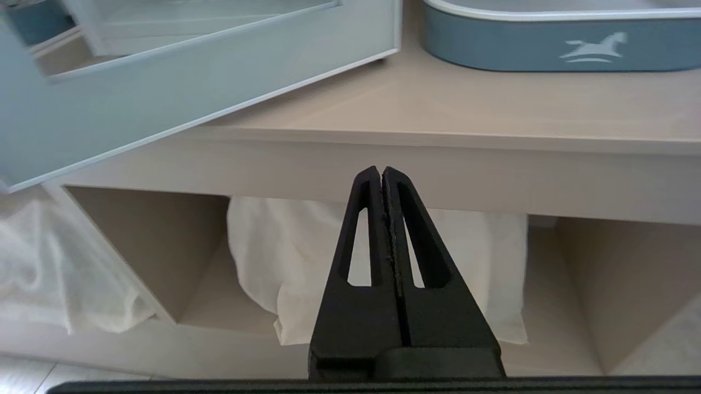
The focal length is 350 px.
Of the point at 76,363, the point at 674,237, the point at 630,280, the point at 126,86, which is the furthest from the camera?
the point at 76,363

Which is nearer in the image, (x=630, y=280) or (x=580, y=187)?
(x=580, y=187)

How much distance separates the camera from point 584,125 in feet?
1.00

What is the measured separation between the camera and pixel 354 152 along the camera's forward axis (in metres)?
0.34

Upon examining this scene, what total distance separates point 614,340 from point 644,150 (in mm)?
457

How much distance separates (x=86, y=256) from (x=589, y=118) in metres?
0.89

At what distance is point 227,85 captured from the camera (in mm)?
310

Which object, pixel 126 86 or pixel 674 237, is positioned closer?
pixel 126 86

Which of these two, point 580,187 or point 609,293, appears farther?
point 609,293

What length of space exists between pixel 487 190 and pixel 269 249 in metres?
0.40

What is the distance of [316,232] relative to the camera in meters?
0.58

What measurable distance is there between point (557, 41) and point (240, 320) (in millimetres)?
703

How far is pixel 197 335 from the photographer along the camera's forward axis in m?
0.75

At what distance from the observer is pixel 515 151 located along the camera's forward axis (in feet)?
1.02

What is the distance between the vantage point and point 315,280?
25.54 inches

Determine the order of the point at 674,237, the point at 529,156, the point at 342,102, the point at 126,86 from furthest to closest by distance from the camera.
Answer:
1. the point at 674,237
2. the point at 342,102
3. the point at 529,156
4. the point at 126,86

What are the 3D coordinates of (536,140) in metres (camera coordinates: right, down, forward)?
(0.159, -0.048, 0.298)

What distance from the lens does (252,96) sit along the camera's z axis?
32.4 cm

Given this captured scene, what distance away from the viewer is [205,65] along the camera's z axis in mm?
295

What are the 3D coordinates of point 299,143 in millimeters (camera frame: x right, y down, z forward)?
(-48, -51, 336)

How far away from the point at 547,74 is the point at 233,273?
0.71 m

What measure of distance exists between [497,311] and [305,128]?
0.53 m

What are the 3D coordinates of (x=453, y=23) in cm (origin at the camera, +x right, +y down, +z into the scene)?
(11.1, -18.7, 37.7)
